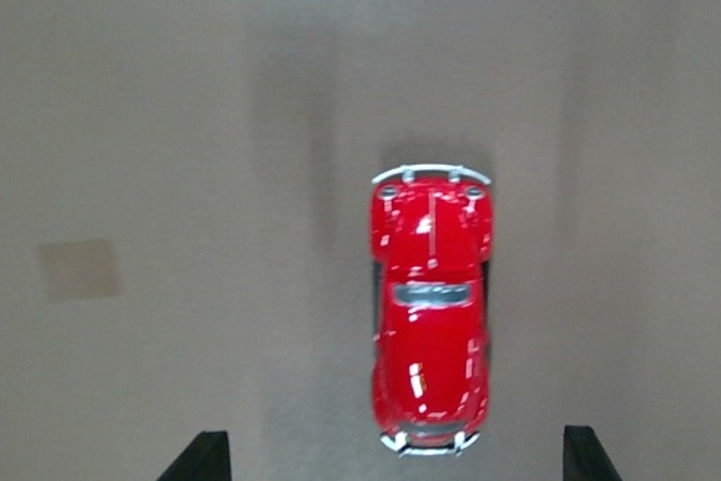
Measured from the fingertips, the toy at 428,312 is 5 centimeters away.
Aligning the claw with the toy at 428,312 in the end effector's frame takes 1 centimeter right and 3 centimeters up.
